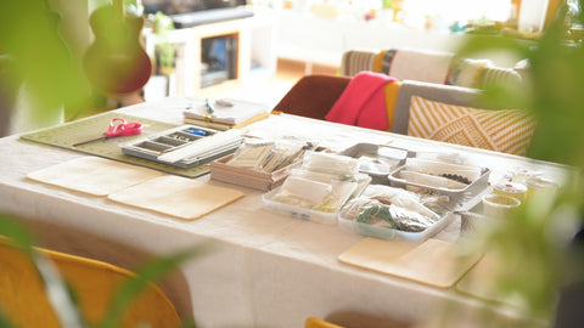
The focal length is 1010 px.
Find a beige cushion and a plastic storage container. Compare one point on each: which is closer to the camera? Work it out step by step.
Beige cushion: at (471, 125), depth ≈ 353.9 cm
Plastic storage container: at (393, 231), depth ≈ 241.1 cm
Depths: 241.1 < 353.9
Answer: plastic storage container
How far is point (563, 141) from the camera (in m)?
1.343
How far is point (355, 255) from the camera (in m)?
2.326
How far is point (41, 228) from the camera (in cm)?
261.1
